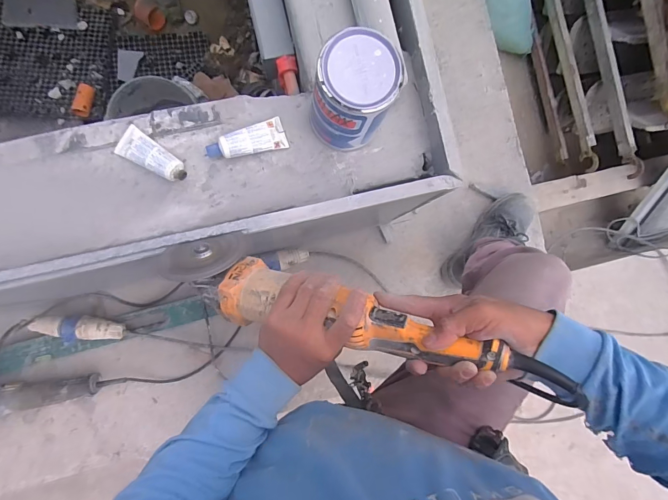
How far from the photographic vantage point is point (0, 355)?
0.798 meters

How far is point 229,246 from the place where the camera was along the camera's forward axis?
0.442 m

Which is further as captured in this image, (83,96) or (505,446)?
(83,96)

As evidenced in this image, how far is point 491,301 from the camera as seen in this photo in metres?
0.323

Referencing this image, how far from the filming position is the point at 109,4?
1.641m

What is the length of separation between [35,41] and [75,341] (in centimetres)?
150.0

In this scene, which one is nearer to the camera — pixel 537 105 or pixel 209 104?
pixel 209 104

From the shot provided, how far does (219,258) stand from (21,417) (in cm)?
80.6

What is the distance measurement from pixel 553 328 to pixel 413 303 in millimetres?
126

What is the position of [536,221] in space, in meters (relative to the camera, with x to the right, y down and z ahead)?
(0.558, -0.078, 0.983)

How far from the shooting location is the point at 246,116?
0.516 m

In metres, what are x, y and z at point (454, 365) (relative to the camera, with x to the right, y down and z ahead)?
(0.113, 0.108, 0.332)

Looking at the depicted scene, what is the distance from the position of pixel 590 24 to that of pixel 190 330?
1.995m

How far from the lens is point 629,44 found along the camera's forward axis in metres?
1.563

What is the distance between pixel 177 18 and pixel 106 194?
1.616 meters

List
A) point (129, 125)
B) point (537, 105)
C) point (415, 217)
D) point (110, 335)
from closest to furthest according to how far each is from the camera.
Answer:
1. point (129, 125)
2. point (110, 335)
3. point (415, 217)
4. point (537, 105)

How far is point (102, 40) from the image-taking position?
1.580 meters

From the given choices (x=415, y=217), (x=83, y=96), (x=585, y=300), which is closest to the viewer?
(x=415, y=217)

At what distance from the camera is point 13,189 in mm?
498

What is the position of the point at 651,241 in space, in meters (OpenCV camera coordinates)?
(1.592, -0.045, 1.786)

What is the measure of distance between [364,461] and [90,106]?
5.655 feet

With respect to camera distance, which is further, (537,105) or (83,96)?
(537,105)

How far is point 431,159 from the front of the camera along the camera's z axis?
0.554m
